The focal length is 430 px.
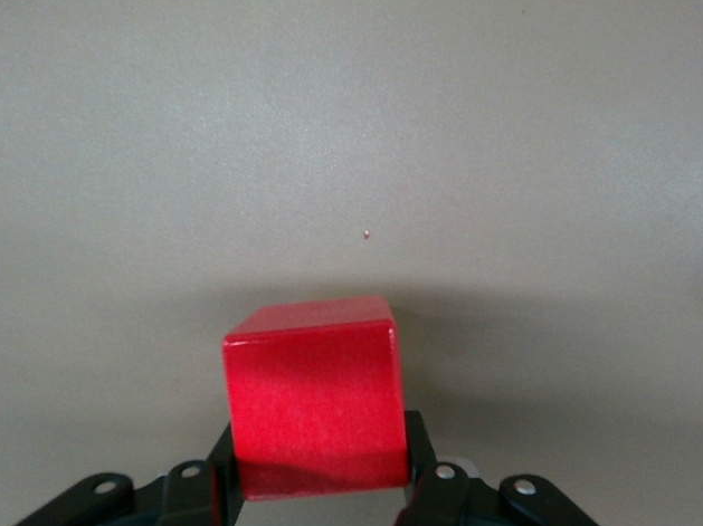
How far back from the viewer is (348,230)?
0.702ft

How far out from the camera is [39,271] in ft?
0.703

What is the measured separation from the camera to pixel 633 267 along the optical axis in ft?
0.711

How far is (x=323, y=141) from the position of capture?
8.26 inches

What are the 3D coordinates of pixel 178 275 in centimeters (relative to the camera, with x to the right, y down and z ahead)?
(-8.6, 0.6, 21.5)

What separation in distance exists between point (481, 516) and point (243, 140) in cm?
18.1

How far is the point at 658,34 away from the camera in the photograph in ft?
0.678

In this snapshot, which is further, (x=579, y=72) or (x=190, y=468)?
(x=579, y=72)

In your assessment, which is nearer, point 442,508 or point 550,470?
point 442,508

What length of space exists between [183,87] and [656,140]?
23.1 cm

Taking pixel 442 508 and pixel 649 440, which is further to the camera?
pixel 649 440

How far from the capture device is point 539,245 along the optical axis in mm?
215

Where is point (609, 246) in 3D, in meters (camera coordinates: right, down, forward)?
(0.130, -0.008, 0.216)

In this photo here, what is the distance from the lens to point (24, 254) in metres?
0.213

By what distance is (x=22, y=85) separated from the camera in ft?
0.676

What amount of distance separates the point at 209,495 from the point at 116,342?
0.463 feet

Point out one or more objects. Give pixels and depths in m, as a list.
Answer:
- glossy deep red cube (313, 400): 0.124 m

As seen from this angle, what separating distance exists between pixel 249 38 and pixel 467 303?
0.166m
